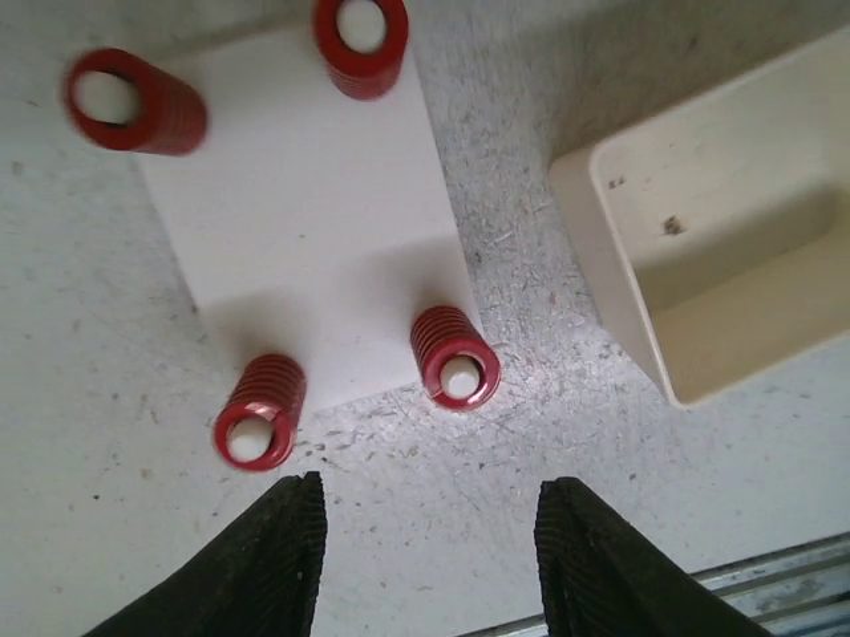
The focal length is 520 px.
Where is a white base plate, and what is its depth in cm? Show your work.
Position in the image: (308, 218)
Opposite edges: (256, 36), (351, 399)
Size in pixels = √((351 − 256)² + (399 − 36)²) = 375 px
True size ≈ 15.9 cm
Distance from the camera = focal length × true size / size in pixels = 520 × 15.9 / 375 = 22.0 cm
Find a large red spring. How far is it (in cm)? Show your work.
Position in the image: (270, 392)
Opposite edges: (231, 394), (295, 431)
Size in pixels = √((295 − 231)² + (431 − 394)²) = 74 px
True size ≈ 2.8 cm
Distance from the camera = focal length × true size / size in pixels = 520 × 2.8 / 74 = 19.7 cm
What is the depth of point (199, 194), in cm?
21.6
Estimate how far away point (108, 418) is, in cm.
25.0
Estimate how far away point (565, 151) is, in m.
0.240
